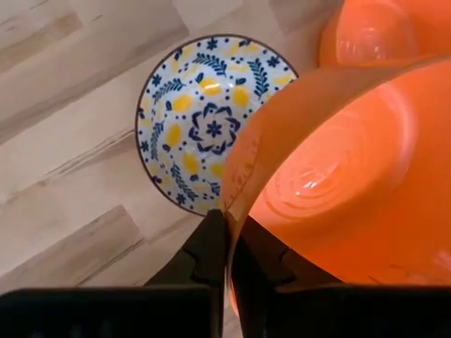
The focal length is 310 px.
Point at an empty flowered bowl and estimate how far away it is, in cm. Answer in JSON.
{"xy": [208, 127], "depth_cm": 24.9}
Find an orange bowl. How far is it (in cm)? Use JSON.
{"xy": [363, 178], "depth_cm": 14.5}
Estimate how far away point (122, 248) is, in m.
0.261
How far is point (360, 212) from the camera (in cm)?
15.0
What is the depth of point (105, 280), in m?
0.263
